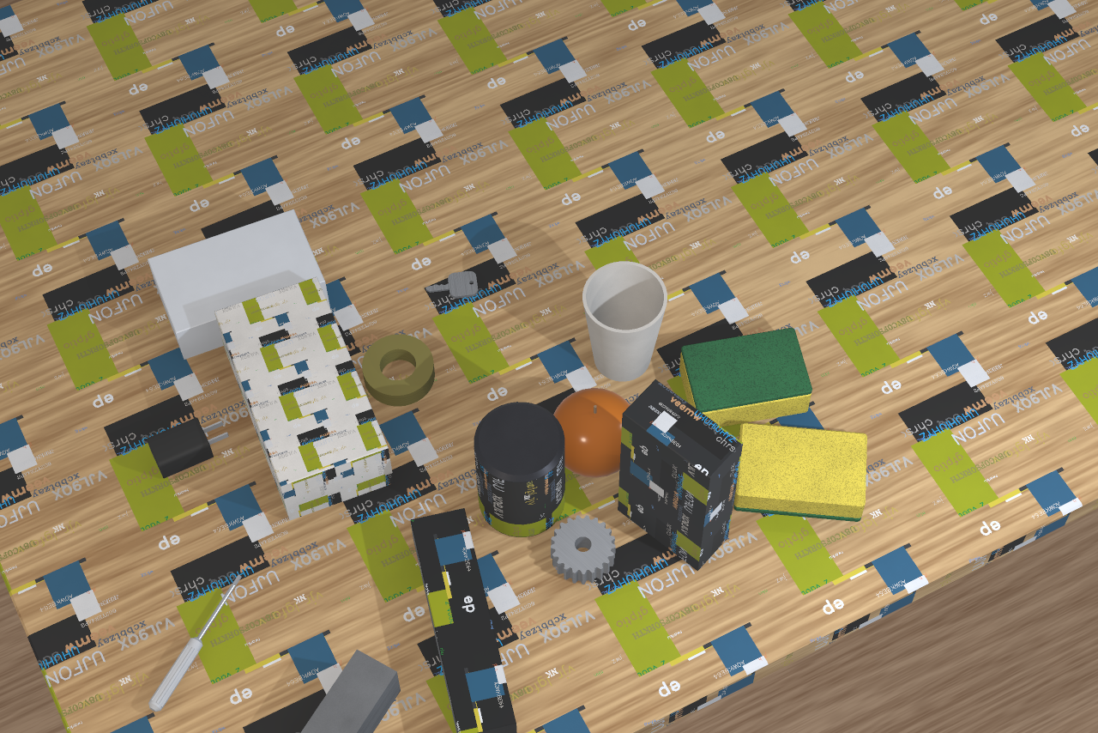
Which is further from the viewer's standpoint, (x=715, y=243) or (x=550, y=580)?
(x=715, y=243)

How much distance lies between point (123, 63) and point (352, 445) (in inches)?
20.83

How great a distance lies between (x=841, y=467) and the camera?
168.8cm

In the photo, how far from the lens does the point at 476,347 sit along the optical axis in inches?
70.42

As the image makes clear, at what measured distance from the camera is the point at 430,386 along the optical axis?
5.783ft

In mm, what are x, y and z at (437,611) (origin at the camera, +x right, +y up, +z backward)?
(-91, -198, -1617)

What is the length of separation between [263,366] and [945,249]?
0.63m

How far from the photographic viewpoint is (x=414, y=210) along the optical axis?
186.5cm

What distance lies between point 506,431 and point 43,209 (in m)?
0.54

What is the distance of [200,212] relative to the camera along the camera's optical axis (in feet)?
6.12

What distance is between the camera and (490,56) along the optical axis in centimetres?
195.8

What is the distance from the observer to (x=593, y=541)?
1667mm

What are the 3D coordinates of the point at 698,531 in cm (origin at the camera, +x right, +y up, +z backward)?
(12.1, -13.4, -161.5)

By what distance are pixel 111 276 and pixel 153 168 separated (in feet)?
0.41

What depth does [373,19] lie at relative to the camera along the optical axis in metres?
1.98

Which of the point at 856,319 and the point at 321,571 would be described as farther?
the point at 856,319

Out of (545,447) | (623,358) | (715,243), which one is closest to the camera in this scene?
(545,447)

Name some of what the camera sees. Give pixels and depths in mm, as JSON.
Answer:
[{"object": "cup", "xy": [624, 308], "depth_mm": 1761}]
